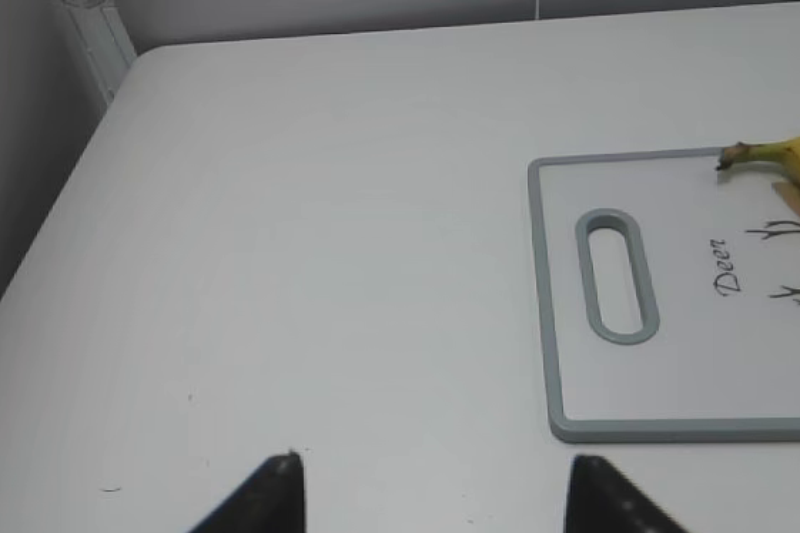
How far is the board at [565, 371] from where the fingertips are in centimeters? 29.1
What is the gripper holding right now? The gripper isn't holding anything.
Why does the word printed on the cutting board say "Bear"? It says "Deer", not "Bear".
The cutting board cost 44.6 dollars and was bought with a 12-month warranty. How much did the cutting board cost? 44.6 dollars
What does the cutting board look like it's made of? It looks like it's made of plastic.
